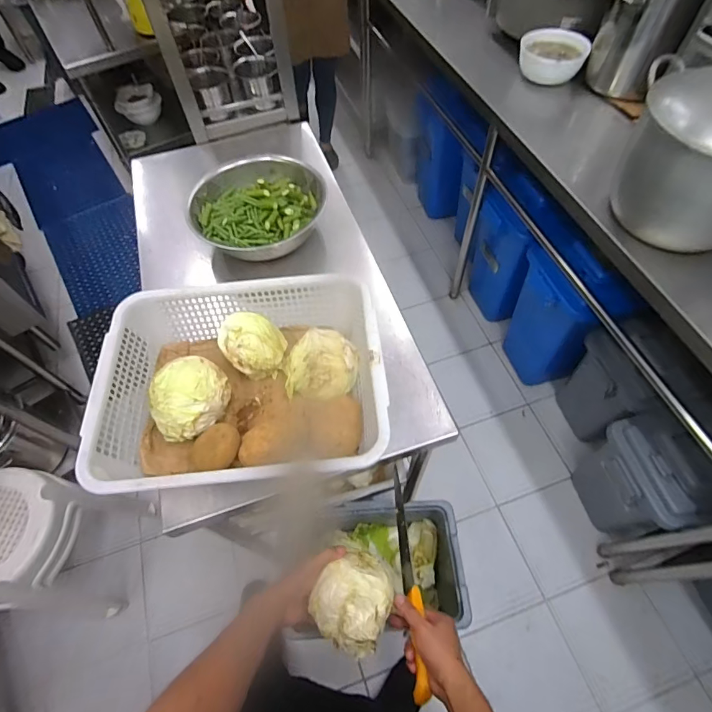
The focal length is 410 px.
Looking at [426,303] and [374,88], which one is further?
[374,88]

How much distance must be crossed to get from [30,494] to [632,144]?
1.624 meters

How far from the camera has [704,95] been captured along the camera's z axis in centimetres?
75.7

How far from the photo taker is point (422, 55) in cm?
181.9

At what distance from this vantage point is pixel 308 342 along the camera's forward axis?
27.70 inches

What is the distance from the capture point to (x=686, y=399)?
3.752 feet

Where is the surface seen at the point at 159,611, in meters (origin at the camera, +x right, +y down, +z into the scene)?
(-0.670, 0.872, 1.388)

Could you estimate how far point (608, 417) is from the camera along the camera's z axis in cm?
132.3

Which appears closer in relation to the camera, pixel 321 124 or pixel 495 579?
pixel 495 579

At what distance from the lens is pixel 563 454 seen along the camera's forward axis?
151.6 centimetres

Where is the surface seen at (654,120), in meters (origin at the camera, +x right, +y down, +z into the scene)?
(0.547, -0.432, 0.760)

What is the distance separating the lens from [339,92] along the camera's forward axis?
2.375 m

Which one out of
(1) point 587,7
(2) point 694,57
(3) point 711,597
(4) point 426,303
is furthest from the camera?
(4) point 426,303

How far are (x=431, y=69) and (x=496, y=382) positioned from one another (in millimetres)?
1404

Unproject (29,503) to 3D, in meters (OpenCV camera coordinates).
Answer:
(-0.837, 0.380, 1.046)

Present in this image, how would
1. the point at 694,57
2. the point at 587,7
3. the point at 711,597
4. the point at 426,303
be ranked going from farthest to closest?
the point at 426,303 → the point at 711,597 → the point at 587,7 → the point at 694,57

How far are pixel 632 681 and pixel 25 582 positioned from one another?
1.706 m

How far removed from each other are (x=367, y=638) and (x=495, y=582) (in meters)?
0.978

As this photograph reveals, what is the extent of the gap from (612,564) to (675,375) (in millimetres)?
645

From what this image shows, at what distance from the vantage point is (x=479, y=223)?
5.184 feet

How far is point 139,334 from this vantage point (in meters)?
0.736

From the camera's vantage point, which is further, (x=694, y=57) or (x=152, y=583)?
(x=152, y=583)

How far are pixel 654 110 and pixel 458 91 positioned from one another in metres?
1.220
